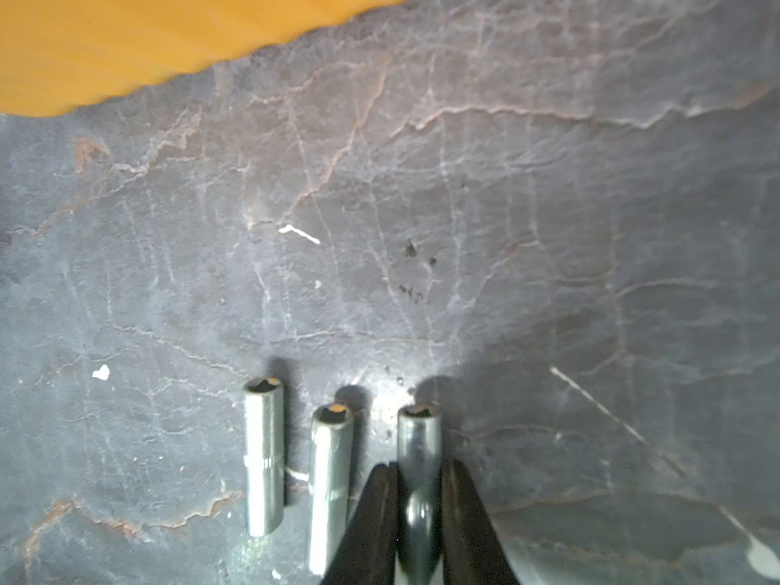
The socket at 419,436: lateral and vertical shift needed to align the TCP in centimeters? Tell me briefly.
The offset is 0.0 centimeters left and 1.5 centimeters up.
